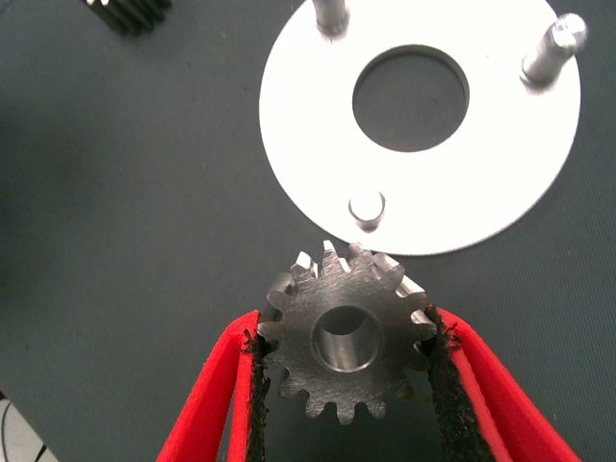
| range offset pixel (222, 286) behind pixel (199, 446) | 0.11 m |
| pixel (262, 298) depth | 0.17 m |
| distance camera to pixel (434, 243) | 0.15 m |
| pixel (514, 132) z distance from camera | 0.15 m |
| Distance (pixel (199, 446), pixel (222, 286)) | 0.11 m |
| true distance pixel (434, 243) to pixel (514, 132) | 0.06 m |
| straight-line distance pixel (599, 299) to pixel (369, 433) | 0.11 m |
